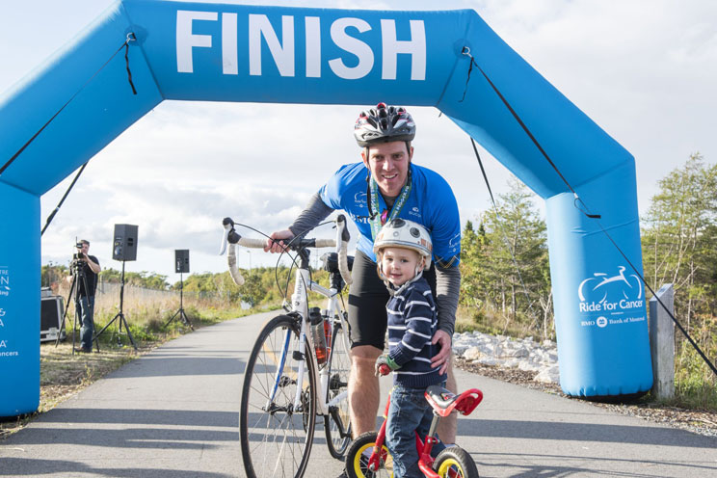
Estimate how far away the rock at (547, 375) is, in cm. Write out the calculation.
Opposite edges: (533, 378), (559, 378)
True size ≈ 32.1 cm
Apparent size = 559 - 533 = 26 px
Focal length ≈ 570 px
Depth = focal length · true size / apparent size = 570 · 32.1 / 26 = 703.7 cm
